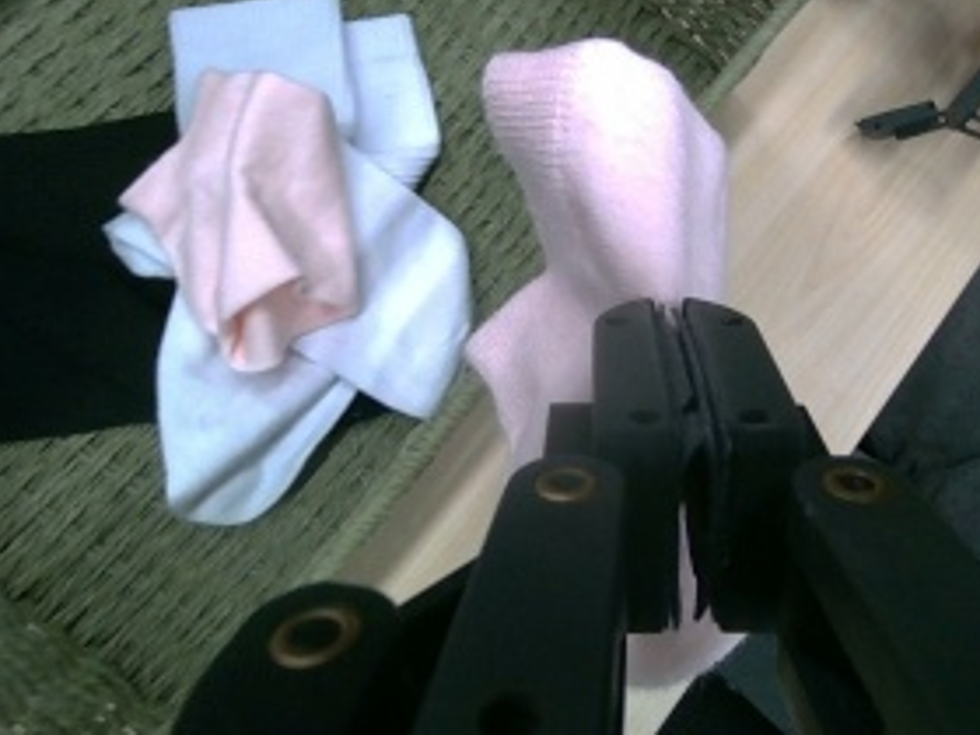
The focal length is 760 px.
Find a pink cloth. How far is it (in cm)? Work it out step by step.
Location: (236, 197)
Endpoints: (197, 109), (333, 321)
Size in the image = √((333 - 197)² + (321 - 109)²) = 252 px
True size ≈ 9.1 cm
Distance = focal length × true size / size in the image = 760 × 9.1 / 252 = 27.4 cm
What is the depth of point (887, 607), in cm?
5.6
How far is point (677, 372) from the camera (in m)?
0.098
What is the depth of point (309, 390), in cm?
29.7
